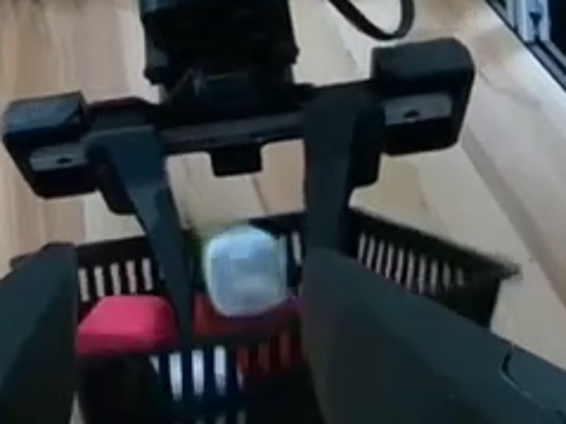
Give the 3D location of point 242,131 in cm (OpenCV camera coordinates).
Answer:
(-1.6, -3.2, 30.4)

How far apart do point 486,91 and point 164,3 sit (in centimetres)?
33.0

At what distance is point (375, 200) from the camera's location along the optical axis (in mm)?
439

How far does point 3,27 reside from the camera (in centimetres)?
49.7

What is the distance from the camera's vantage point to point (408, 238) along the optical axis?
1.077ft

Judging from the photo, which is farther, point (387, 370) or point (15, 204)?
point (15, 204)

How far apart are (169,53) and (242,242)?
8.4 cm

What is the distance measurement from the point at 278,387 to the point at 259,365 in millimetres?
11

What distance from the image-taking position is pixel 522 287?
41.2 centimetres

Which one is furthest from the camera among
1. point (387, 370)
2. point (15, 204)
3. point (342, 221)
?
point (15, 204)

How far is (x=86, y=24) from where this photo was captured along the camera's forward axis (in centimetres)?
51.7

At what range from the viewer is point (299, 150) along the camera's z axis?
0.454 meters

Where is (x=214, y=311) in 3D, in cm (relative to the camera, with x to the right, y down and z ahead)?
(-2.5, 3.5, 27.6)

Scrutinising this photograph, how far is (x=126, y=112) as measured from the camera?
296 millimetres

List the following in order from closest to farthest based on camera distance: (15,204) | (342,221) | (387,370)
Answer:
(387,370)
(342,221)
(15,204)

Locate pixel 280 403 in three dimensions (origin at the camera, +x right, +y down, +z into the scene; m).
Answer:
(-0.002, 0.069, 0.289)

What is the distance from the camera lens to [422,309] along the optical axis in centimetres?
8.9

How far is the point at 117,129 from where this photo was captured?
0.948 feet

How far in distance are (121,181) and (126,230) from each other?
10.4cm

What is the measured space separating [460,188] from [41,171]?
0.250 meters

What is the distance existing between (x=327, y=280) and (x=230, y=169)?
0.226 meters

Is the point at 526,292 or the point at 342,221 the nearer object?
the point at 342,221
